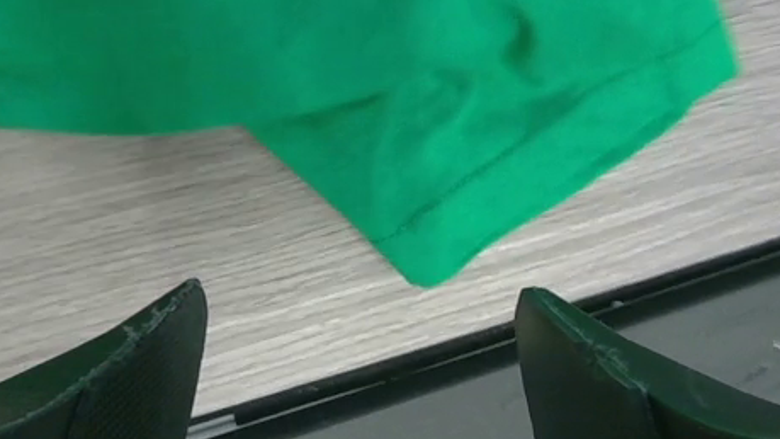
So how far away from us is the bright green cotton t-shirt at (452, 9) in this picture? (Unit: centimetres) -> about 17.5 centimeters
How far to the left or right of where the gripper is pointing is the bright green cotton t-shirt? (Unit: centimetres) -> 2.3 centimeters right
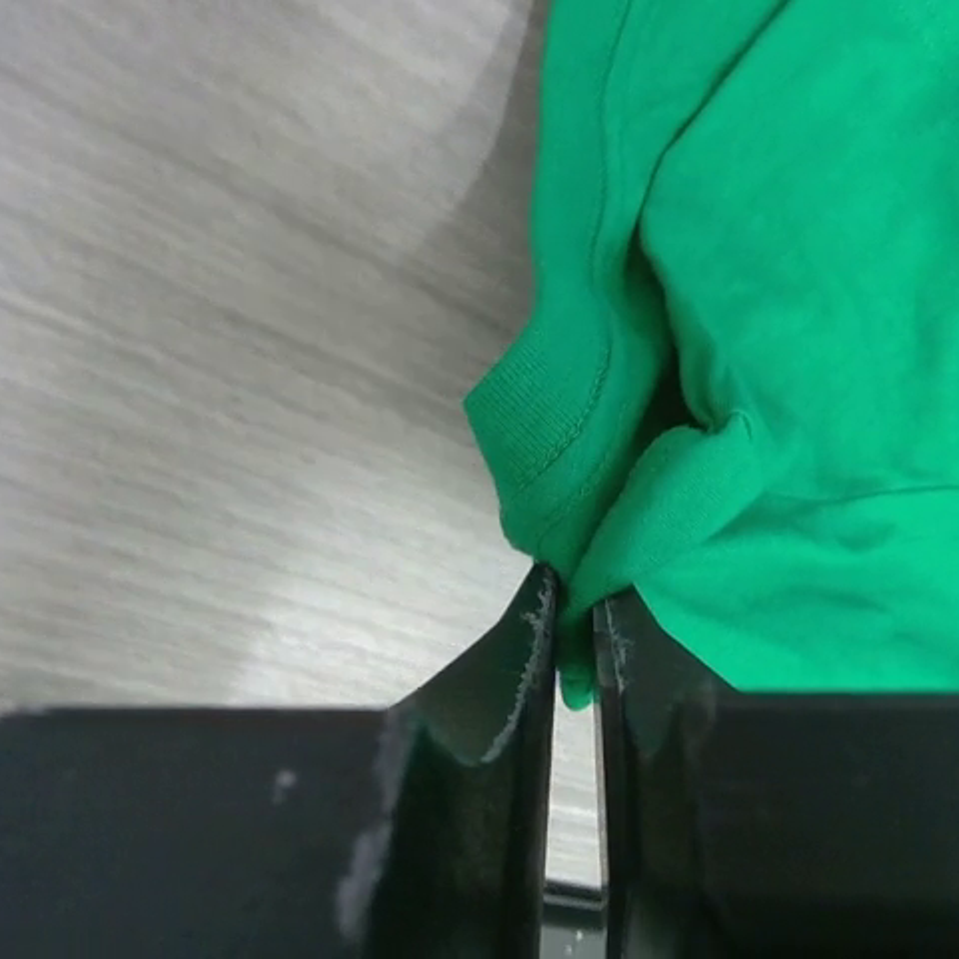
So how far away from us is the bright green cotton t-shirt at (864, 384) in this picture? (Unit: centimetres) -> about 22.3 centimeters
How far to the left or right of where the gripper is pointing is the bright green cotton t-shirt? (Unit: centimetres) -> 8.0 centimeters right
